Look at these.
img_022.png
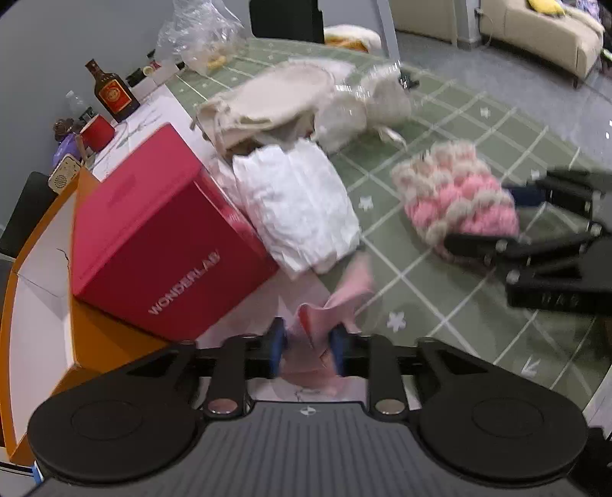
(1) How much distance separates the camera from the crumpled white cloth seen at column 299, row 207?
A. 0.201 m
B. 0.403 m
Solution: A.
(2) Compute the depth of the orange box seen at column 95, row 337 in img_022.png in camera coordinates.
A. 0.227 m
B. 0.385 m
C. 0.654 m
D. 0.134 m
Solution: D.
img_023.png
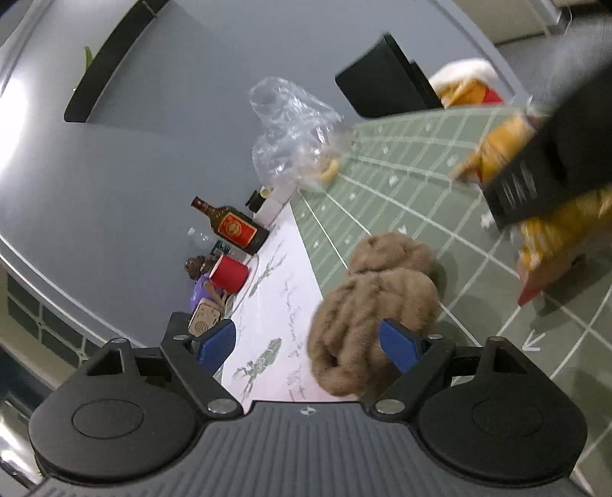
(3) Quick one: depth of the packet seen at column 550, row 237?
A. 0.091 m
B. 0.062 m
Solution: A.
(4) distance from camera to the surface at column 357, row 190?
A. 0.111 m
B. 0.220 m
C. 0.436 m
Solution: C.
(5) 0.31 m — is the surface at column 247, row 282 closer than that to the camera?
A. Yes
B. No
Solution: B.
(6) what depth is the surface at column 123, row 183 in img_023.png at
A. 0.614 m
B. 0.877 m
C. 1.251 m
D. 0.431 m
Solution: B.
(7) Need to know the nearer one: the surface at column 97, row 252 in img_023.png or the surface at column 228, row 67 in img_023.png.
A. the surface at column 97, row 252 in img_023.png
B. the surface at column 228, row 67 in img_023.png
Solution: B.
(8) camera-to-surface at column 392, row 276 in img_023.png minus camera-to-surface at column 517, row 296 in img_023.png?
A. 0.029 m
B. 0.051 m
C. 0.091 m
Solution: B.
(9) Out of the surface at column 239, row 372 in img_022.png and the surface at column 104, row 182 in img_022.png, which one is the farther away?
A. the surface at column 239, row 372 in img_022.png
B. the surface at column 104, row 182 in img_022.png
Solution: B.
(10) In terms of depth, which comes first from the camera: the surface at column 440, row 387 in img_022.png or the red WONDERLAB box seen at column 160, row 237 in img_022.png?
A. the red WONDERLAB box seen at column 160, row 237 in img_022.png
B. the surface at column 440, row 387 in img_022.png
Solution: B.
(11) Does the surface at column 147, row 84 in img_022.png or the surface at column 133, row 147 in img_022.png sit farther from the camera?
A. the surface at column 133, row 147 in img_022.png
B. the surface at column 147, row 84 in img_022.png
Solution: B.
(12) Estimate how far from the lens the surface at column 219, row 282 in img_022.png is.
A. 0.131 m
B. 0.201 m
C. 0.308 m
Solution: B.
